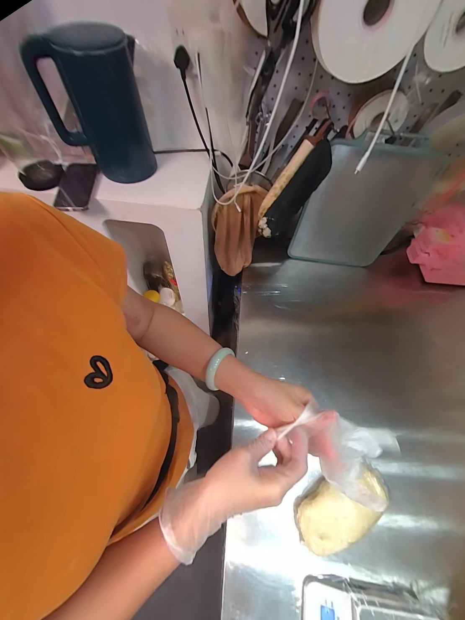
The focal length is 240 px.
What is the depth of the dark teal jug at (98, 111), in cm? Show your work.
Edge pixels: (76, 22), (113, 181)
True size ~ 36.7 cm
Apparent size = sqrt((113 - 76)**2 + (181 - 22)**2) = 163 px
Depth = focal length * true size / apparent size = 240 * 36.7 / 163 = 54.0 cm
